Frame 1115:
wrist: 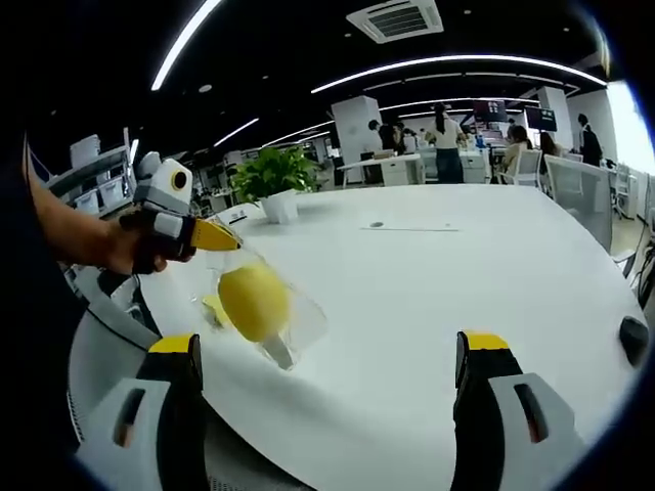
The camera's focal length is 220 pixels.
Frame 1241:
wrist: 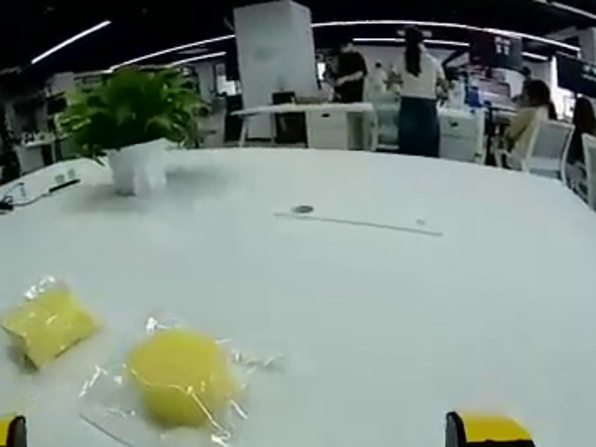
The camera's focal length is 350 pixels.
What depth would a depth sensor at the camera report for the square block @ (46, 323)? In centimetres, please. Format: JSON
{"result_cm": 28.1}

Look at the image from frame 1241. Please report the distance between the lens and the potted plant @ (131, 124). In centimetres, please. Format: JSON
{"result_cm": 73.0}

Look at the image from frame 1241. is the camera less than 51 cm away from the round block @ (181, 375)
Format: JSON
{"result": true}

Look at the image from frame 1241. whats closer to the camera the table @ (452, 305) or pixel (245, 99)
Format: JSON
{"result": "table @ (452, 305)"}

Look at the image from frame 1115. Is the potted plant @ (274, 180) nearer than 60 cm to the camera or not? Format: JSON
{"result": false}

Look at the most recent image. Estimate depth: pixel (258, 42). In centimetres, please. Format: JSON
{"result_cm": 527.8}

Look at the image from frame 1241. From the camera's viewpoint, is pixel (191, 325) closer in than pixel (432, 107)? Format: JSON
{"result": true}

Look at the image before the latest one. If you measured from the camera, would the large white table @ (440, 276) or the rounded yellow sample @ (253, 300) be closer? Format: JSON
{"result": "rounded yellow sample"}

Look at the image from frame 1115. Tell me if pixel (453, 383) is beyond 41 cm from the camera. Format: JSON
{"result": false}

